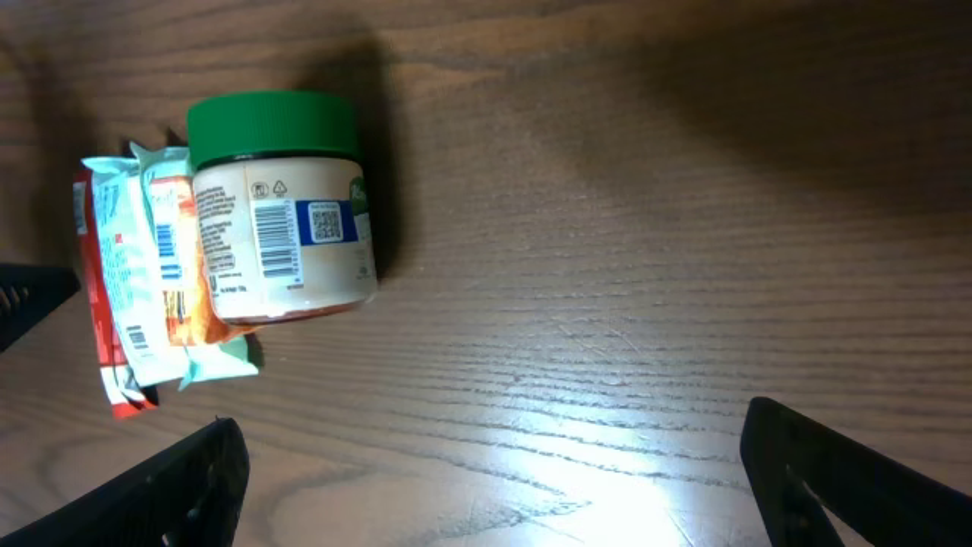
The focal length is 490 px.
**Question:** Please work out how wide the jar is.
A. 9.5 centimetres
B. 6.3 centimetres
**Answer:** B

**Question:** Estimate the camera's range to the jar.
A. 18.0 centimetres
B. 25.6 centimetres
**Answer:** A

